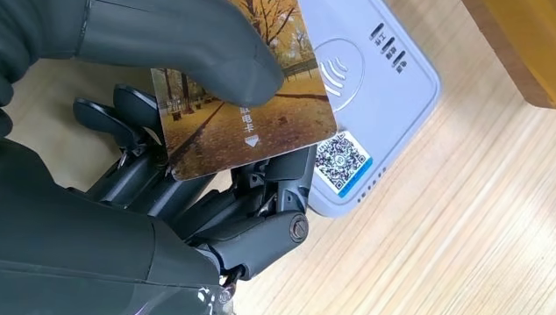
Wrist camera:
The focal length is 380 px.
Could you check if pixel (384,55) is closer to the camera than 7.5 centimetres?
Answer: No.
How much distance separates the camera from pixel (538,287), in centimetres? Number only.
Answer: 28.1
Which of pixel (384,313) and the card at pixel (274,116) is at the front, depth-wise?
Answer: card at pixel (274,116)
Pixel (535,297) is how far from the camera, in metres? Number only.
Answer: 0.281
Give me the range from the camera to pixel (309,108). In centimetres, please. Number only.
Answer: 12.6
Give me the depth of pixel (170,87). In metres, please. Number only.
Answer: 0.126
